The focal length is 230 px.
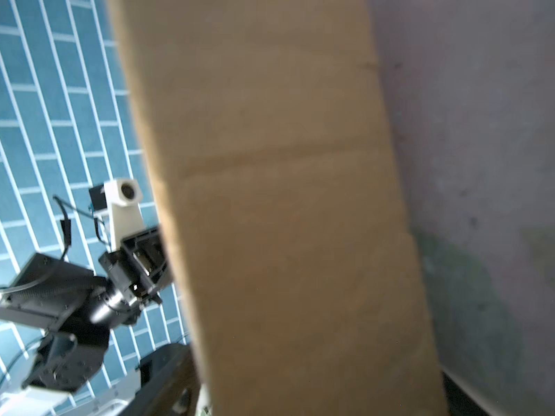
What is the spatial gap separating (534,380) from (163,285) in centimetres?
30.9

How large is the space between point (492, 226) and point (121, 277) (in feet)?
1.080

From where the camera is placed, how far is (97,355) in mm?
318

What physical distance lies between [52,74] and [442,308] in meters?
0.756

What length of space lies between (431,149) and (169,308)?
0.811m

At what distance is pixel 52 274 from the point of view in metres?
0.291

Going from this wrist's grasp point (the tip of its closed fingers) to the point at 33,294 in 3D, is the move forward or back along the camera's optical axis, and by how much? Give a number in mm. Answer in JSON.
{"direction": "forward", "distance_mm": 188}

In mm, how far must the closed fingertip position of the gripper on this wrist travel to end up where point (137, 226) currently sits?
287

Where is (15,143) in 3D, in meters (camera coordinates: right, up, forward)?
(-0.532, 0.123, 0.529)

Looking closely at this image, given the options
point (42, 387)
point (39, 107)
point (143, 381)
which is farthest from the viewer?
point (39, 107)

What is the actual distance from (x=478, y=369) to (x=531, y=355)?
16 mm

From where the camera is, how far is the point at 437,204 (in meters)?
0.071

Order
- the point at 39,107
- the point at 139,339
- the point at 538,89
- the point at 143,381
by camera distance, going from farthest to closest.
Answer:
the point at 139,339 > the point at 39,107 > the point at 143,381 > the point at 538,89

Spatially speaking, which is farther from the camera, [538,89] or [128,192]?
[128,192]

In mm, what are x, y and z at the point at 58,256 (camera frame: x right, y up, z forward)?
(-509, -107, 584)

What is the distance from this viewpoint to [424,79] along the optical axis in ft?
0.230

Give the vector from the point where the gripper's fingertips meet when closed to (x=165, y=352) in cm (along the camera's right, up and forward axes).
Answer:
(-20.6, -18.9, 33.6)

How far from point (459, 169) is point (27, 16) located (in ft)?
2.539

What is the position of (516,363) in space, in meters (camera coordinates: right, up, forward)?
(0.065, -0.040, 0.057)

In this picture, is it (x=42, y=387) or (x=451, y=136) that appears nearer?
(x=451, y=136)

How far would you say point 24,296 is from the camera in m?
0.275

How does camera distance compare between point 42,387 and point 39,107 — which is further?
point 39,107

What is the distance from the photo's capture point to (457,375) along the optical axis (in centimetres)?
7.2

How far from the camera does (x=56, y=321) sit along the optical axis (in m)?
0.302

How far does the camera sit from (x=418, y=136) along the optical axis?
7.4 cm

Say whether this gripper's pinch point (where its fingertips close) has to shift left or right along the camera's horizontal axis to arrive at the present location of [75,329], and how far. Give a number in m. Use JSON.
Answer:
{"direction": "left", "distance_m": 0.261}

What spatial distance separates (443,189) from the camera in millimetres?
69
